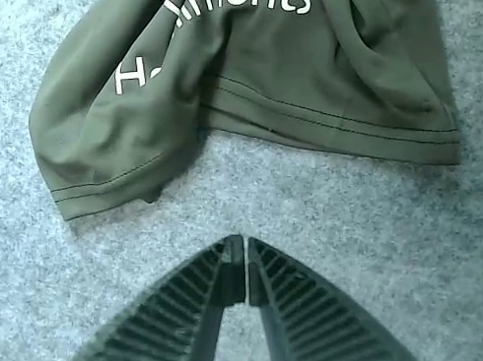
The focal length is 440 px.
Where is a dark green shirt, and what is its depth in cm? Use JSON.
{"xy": [252, 66], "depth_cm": 23.4}
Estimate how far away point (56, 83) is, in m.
0.247
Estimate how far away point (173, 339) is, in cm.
8.8
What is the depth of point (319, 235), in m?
0.248
